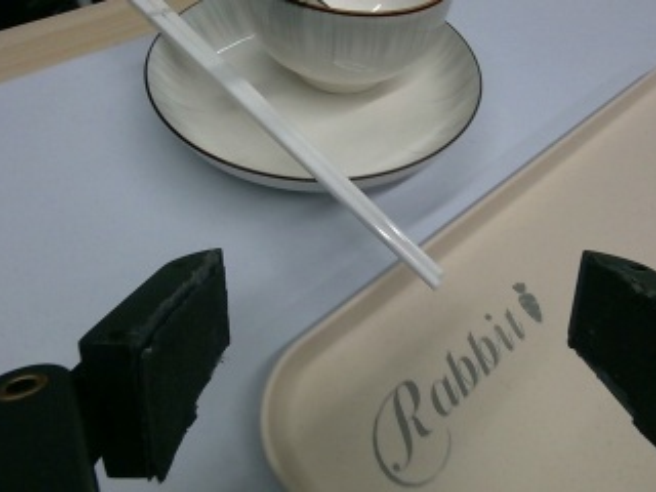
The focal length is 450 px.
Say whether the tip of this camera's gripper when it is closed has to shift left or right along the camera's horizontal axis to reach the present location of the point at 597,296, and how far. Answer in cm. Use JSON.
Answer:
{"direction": "right", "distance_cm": 3.6}

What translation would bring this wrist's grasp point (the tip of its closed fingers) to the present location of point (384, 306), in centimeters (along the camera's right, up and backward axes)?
(0.7, -1.9, -8.4)

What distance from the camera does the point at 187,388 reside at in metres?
0.080

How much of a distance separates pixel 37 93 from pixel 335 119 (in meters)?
0.174

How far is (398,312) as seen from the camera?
0.641 feet

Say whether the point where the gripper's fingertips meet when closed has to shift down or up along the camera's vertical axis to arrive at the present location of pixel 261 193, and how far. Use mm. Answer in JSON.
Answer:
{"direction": "up", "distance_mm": 35}

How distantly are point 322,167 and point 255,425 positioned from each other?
4.24 inches

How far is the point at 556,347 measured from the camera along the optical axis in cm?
18.6

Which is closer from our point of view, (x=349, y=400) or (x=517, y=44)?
(x=349, y=400)

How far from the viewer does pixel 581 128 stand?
0.816 ft

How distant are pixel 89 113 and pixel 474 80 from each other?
0.219 meters

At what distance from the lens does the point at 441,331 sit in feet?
0.625

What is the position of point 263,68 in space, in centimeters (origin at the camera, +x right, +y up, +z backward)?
(-3.9, 10.8, -27.3)

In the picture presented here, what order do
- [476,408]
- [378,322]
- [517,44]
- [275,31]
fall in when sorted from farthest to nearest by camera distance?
1. [517,44]
2. [275,31]
3. [378,322]
4. [476,408]

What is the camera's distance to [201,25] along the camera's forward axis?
10.73 inches

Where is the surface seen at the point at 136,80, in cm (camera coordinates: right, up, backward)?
(-11.6, 10.0, -27.9)

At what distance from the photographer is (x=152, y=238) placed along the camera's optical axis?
0.217m

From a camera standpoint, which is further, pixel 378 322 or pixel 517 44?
pixel 517 44

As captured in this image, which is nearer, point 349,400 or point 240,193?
point 349,400

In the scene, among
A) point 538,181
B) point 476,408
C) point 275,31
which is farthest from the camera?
point 538,181

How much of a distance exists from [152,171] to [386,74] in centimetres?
13.3

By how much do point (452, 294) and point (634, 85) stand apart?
204 mm

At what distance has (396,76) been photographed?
0.877 ft

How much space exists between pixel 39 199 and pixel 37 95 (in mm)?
80

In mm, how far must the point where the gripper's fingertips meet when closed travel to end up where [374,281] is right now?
81

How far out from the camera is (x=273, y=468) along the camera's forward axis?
0.152 m

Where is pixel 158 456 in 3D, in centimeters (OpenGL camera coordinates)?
(-2.6, -3.2, -7.0)
